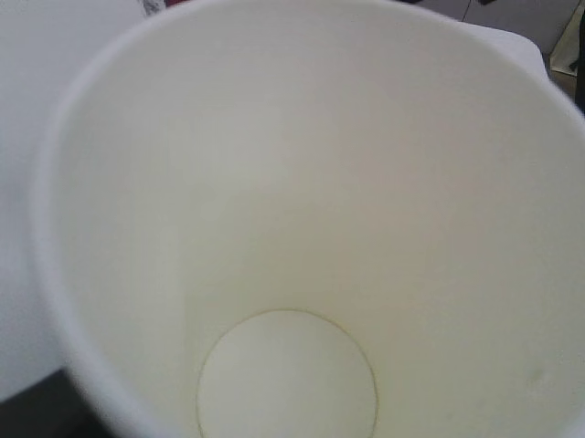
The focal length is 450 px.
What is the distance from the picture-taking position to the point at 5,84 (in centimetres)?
30.0

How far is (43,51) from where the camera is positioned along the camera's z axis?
12.93 inches

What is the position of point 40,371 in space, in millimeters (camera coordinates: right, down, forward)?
(-103, 68, 185)

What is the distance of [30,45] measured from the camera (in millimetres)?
331

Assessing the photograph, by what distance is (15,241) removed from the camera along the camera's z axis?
0.740 ft

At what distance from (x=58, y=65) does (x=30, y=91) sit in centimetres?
3.4

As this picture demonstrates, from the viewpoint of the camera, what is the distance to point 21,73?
0.310 m

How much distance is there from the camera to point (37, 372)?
0.606ft

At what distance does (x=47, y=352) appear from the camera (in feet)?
0.626

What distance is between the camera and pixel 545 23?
1.755 m

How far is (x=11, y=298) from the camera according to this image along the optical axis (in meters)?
0.205

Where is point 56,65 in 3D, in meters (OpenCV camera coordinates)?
(-0.167, -0.098, 0.321)

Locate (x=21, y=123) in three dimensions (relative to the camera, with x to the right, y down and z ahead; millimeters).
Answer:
(-166, -50, 278)
